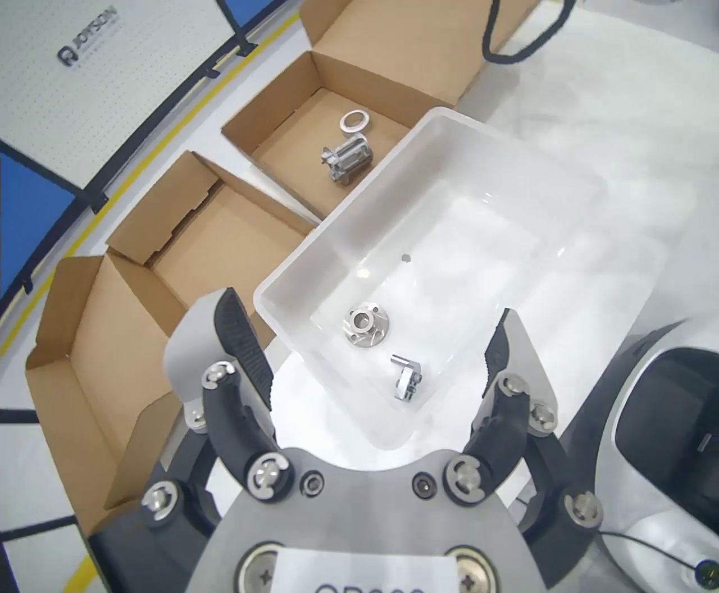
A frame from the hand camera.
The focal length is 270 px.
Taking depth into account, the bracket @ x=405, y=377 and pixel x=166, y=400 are 269 mm apart.
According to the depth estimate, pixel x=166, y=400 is 295 mm from the camera.
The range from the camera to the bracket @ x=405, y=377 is 285 mm.
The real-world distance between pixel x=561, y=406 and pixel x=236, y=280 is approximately 429 mm.
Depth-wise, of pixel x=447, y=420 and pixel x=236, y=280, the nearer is pixel x=447, y=420.
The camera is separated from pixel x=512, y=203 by 321 mm.
